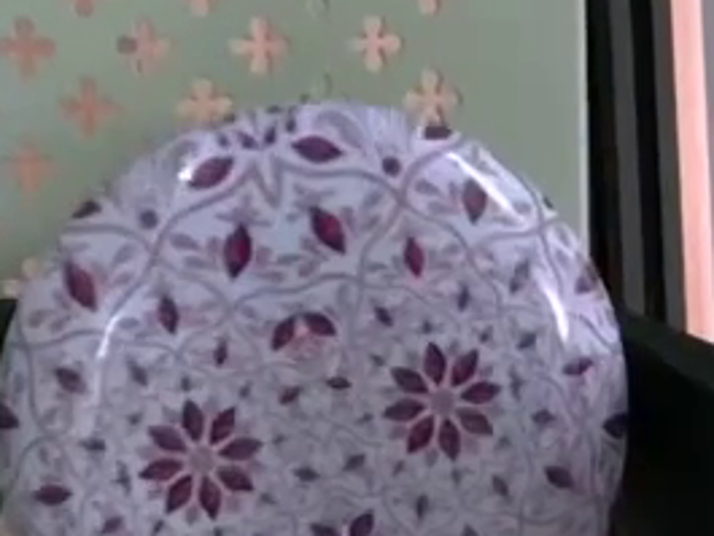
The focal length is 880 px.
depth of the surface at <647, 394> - 3.7 inches
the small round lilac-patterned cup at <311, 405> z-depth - 3.1 inches
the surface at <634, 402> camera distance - 3.8 inches
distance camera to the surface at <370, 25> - 4.7 inches
